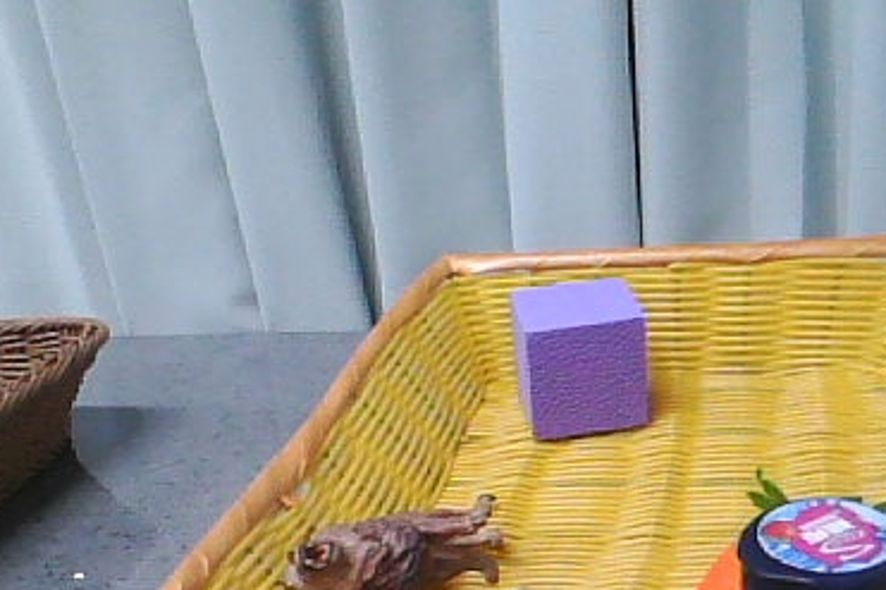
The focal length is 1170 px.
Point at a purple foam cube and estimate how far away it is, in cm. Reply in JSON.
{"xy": [579, 330], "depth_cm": 56.7}
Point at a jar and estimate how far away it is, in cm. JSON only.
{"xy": [827, 560], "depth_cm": 33.2}
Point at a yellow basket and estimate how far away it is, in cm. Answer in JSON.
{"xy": [832, 366], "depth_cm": 62.9}
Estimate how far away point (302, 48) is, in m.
0.766
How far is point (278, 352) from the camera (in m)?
0.815
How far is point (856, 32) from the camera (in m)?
0.690
